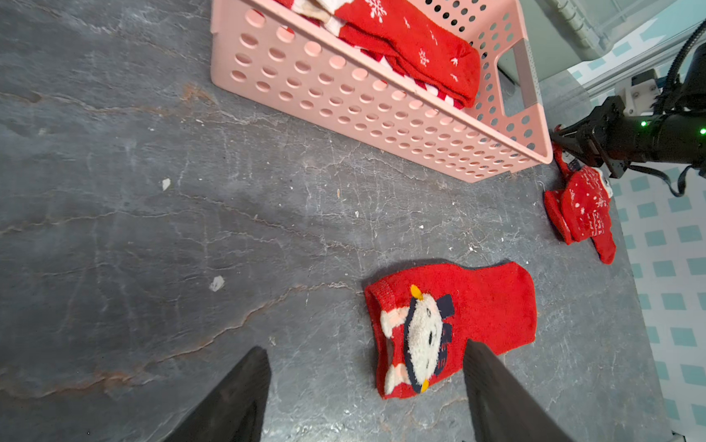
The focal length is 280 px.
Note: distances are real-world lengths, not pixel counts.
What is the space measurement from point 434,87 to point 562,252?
0.311 m

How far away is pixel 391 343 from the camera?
0.640 ft

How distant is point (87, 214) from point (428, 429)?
0.251 meters

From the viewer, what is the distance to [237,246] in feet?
0.566

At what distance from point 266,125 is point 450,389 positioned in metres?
0.246

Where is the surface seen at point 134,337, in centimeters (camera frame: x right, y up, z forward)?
(-10.4, -5.2, 14.1)

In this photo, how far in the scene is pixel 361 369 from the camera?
0.199 meters

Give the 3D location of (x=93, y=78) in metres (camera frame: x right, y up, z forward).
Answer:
(-0.138, 0.072, 0.152)

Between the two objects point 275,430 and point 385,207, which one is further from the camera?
point 385,207

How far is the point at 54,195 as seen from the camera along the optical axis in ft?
0.444

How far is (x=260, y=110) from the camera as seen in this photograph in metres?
0.198

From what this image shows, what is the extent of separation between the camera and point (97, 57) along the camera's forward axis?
0.154 m

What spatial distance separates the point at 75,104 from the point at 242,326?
0.138 m

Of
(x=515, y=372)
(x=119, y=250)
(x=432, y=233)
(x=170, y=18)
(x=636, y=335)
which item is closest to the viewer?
(x=119, y=250)

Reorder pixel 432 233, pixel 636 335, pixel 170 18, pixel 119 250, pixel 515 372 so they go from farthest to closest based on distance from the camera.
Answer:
pixel 636 335 > pixel 515 372 > pixel 432 233 > pixel 170 18 > pixel 119 250

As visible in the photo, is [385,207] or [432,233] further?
[432,233]

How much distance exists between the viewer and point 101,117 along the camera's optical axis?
150 mm

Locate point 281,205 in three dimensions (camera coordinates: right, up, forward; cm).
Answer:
(-4.8, 1.0, 19.2)

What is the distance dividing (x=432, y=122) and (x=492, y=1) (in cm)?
22.5

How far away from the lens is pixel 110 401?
133 mm

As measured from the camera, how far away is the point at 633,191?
0.618 meters

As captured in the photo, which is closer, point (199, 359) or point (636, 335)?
point (199, 359)

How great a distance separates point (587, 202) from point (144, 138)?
56.7 cm
